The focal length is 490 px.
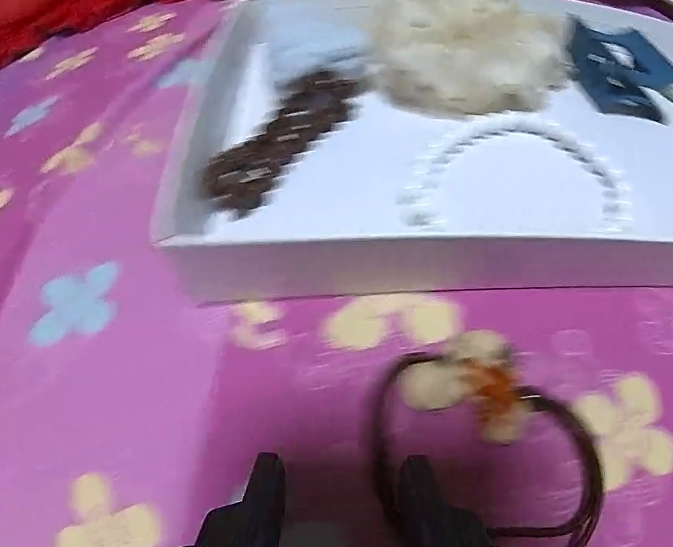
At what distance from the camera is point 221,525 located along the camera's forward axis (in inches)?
3.23

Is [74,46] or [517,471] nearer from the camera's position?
[517,471]

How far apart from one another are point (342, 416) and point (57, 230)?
15.4cm

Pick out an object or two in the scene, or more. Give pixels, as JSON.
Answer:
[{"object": "dark hair tie", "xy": [492, 445]}]

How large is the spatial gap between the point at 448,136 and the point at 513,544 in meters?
0.16

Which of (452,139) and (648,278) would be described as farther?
(452,139)

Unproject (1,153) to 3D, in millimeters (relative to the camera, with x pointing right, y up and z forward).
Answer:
(-212, 87, 253)

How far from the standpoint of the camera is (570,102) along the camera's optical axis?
0.738 ft

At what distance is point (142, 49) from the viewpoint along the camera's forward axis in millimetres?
311

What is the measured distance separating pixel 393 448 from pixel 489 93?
6.11 inches

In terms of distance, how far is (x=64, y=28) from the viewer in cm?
36.5

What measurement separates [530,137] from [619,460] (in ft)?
0.48

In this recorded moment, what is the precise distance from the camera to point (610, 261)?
142 millimetres

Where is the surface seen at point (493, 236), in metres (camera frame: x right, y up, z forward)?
(0.044, 0.011, 0.134)

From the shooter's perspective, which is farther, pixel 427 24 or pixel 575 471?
pixel 427 24

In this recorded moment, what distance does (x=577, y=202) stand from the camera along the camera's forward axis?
181mm

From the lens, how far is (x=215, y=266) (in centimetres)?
14.5

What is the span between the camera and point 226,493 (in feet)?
0.40
